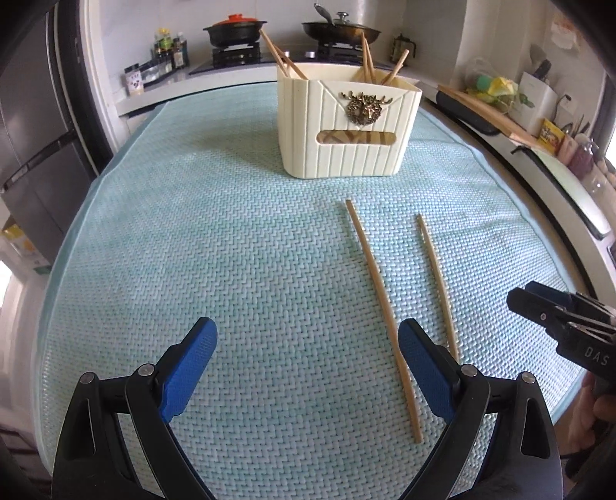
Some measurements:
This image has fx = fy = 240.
- At what distance from the camera does the spot at pixel (481, 115) appear?
(1) 867 mm (2) 403 mm (3) 187 mm
- (2) 403 mm
- Can you see whether the spot at pixel (426, 280) or the spot at pixel (166, 169) is farther from the camera?
(1) the spot at pixel (426, 280) (2) the spot at pixel (166, 169)
- (2) the spot at pixel (166, 169)
- What's the distance between the spot at pixel (482, 288) and the spot at pixel (246, 221)?
(1) 259 mm (2) 164 mm (3) 105 mm (4) 408 mm
- (1) 259 mm
- Say the depth of the spot at pixel (363, 100).
(1) 335 mm (2) 200 mm (3) 120 mm (4) 559 mm
- (2) 200 mm
- the depth at the spot at pixel (246, 221)?
(1) 965 mm (2) 118 mm (3) 238 mm (4) 479 mm
- (3) 238 mm
